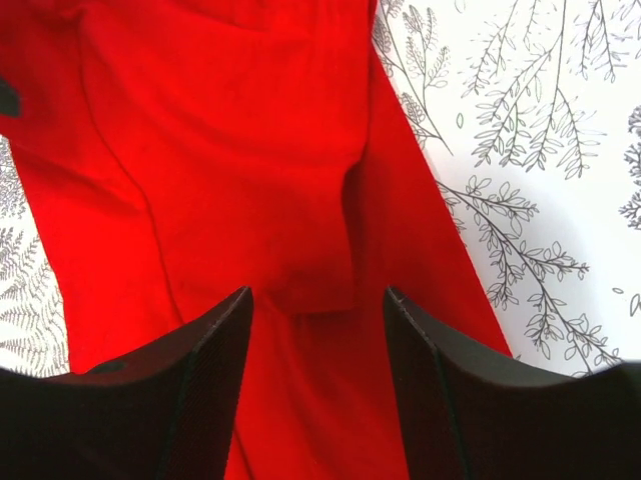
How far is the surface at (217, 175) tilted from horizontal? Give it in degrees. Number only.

5

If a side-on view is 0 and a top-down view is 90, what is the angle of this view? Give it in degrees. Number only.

67

